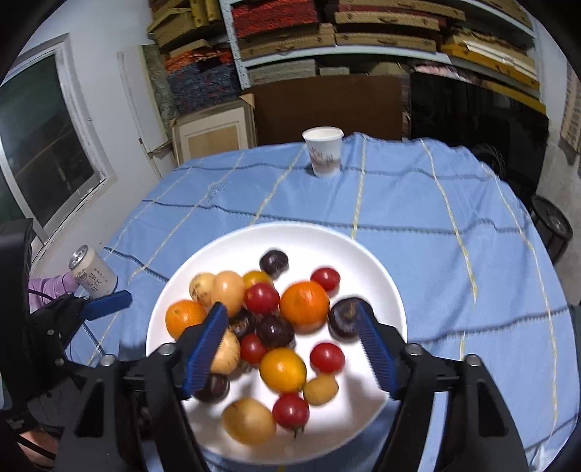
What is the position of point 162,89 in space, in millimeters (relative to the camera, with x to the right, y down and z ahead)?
(-919, -1124, 1094)

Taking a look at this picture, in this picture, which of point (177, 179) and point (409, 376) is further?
point (177, 179)

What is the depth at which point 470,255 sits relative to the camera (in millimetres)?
217

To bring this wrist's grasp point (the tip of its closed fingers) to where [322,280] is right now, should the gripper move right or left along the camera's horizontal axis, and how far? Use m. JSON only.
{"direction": "right", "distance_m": 0.029}

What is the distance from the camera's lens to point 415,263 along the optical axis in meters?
0.243

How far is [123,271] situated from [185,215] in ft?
0.547

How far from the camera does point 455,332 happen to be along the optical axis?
6.36 inches

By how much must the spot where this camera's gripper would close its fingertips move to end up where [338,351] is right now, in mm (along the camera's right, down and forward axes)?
(36, 47, 34)

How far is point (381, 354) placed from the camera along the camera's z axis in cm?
7.7

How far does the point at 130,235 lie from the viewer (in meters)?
0.389

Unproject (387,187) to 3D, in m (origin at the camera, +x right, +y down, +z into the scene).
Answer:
(0.168, -0.106, 0.360)

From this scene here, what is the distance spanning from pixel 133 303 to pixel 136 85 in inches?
59.64

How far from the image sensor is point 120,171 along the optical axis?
1024mm

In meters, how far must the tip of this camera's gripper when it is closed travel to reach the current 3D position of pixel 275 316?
0.054

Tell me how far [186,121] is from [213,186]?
1.169m

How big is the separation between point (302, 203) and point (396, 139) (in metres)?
0.996

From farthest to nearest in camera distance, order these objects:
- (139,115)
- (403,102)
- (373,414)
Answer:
(139,115)
(403,102)
(373,414)

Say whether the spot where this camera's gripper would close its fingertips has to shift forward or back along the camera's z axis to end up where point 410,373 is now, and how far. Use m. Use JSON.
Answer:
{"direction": "back", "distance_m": 0.065}

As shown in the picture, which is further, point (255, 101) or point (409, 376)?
point (255, 101)

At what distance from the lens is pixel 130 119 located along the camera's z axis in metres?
0.969

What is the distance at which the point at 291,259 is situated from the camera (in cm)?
26.4

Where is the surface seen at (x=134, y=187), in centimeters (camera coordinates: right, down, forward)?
(-102.0, -38.9, 115.1)

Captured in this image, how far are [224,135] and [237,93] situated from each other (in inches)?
11.94

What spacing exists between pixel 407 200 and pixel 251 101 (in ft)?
3.703

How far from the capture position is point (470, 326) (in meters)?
0.170

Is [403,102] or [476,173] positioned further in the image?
[403,102]

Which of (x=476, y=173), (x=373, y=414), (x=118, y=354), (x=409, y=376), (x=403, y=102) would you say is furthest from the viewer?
(x=403, y=102)
